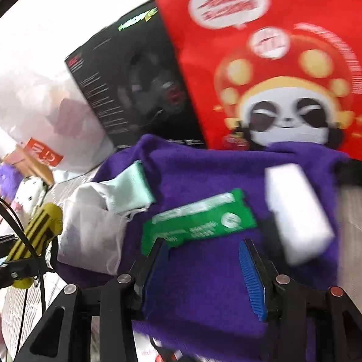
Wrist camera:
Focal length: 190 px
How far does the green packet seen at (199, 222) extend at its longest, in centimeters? 12.7 centimeters
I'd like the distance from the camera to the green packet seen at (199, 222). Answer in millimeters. 206 millimeters
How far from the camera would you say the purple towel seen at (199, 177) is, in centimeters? 24.7 centimeters
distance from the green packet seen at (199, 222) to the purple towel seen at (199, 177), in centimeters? 6.8 centimeters
